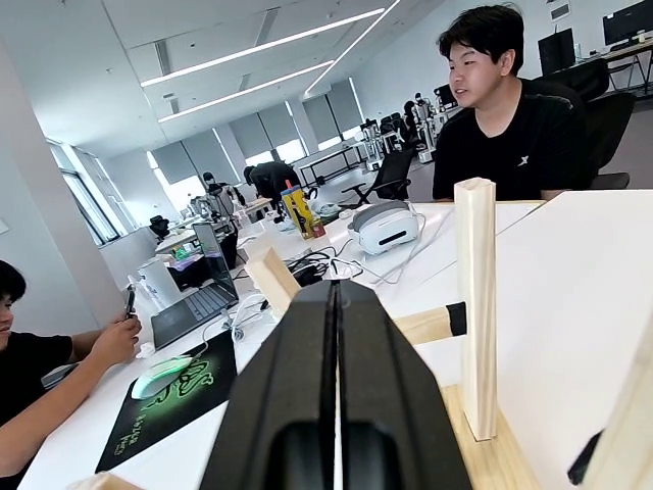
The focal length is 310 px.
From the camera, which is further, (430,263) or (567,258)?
(430,263)

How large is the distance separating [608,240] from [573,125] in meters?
0.524

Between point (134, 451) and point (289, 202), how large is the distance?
35.66 inches

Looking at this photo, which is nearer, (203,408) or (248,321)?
(203,408)

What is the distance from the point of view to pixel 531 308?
0.421m

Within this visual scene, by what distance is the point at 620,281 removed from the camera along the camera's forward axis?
401mm

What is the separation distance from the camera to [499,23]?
31.41 inches

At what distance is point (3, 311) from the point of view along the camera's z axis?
0.744 m

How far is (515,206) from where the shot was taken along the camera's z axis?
29.07 inches

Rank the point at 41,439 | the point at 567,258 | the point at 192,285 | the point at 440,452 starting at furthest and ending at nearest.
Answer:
the point at 192,285
the point at 41,439
the point at 567,258
the point at 440,452

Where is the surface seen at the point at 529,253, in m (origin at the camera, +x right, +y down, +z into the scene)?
(0.341, -0.025, 0.539)

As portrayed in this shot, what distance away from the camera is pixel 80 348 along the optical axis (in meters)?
0.980

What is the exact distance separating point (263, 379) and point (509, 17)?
1103 mm

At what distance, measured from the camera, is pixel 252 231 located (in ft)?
5.607

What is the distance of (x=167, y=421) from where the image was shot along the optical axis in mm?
517

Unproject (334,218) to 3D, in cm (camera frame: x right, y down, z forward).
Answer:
(0.5, -21.8, 136.7)

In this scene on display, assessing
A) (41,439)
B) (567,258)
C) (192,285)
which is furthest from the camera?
(192,285)

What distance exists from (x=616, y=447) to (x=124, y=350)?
0.951 meters

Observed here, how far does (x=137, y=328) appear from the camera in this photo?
86.3 centimetres

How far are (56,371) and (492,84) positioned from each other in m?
1.524

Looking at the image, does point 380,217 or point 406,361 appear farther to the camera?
point 380,217

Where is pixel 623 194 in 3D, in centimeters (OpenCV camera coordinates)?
(56.2, -14.2, 59.3)

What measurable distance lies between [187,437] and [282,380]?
0.507 metres
